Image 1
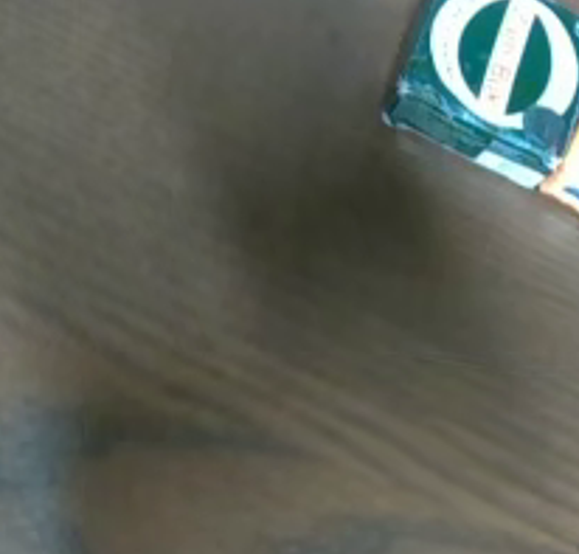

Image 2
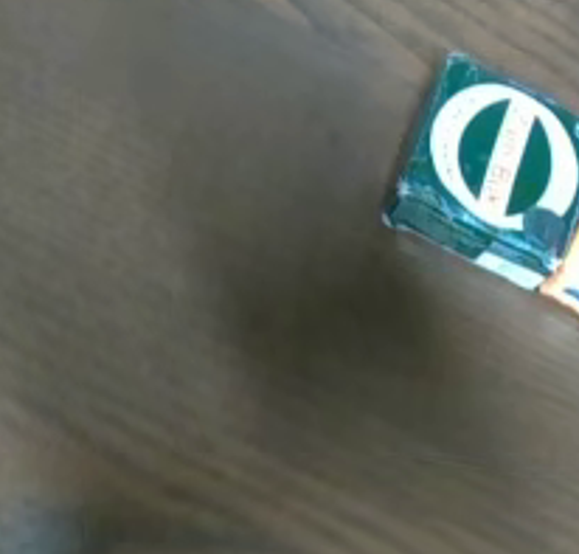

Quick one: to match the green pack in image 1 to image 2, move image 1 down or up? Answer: Down.
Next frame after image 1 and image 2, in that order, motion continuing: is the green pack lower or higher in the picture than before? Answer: Lower.
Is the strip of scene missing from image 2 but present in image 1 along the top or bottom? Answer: Bottom.
